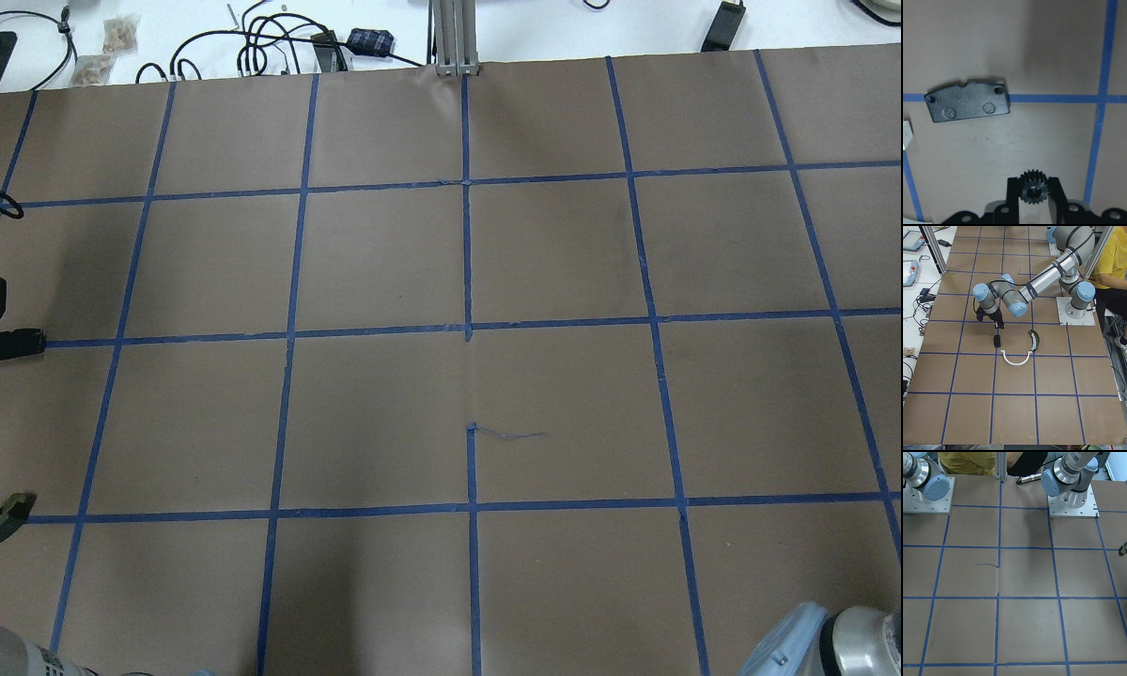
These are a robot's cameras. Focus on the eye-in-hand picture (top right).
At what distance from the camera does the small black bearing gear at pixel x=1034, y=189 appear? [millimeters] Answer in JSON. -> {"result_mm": 145}
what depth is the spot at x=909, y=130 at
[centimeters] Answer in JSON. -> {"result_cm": 25.6}
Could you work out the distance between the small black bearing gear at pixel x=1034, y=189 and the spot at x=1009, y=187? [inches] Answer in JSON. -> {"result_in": 0.7}
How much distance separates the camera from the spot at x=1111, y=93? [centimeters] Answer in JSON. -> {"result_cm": 23.8}
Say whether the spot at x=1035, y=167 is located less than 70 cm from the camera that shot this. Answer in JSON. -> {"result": true}
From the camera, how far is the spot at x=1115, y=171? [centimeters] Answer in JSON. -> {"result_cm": 28.0}
